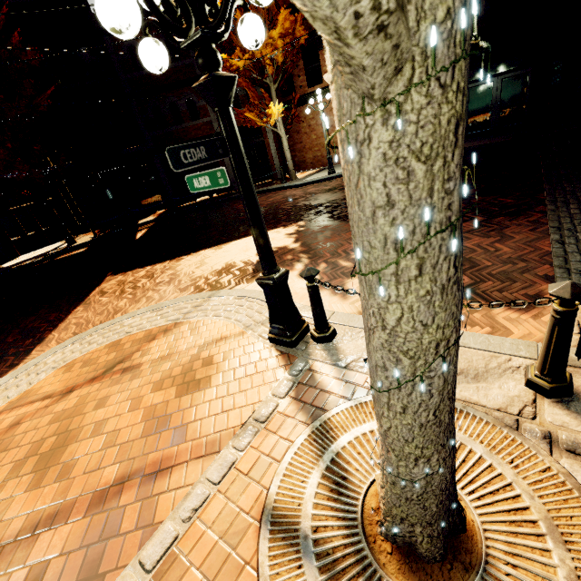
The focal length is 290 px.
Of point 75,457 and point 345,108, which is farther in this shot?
point 75,457

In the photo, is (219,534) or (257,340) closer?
(219,534)

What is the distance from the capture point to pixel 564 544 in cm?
144

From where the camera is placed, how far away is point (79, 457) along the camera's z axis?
2.67m

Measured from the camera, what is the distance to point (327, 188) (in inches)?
489

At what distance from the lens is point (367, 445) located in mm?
2109

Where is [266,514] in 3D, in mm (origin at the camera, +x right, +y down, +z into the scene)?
(-155, 1441, 1871)

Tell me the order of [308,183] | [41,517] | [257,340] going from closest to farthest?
[41,517], [257,340], [308,183]

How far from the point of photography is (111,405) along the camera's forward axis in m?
3.20

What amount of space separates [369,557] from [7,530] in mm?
2693

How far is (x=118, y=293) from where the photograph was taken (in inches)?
272

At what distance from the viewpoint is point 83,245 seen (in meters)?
14.3

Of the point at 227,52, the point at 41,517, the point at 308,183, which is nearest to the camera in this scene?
the point at 41,517

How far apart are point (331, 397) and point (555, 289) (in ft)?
5.89

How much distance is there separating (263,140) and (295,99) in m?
3.38

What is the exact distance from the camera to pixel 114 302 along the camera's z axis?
6.43 m

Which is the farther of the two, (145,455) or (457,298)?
(145,455)

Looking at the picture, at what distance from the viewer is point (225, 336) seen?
158 inches

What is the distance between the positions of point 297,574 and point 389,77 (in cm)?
221

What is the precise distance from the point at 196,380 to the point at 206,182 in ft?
6.91

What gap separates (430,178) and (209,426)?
2.69 m

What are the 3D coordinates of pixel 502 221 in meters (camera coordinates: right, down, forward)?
(3.81, -1.23, 5.22)

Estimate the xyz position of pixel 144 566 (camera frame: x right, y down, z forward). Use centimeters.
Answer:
(-90, 170, 179)
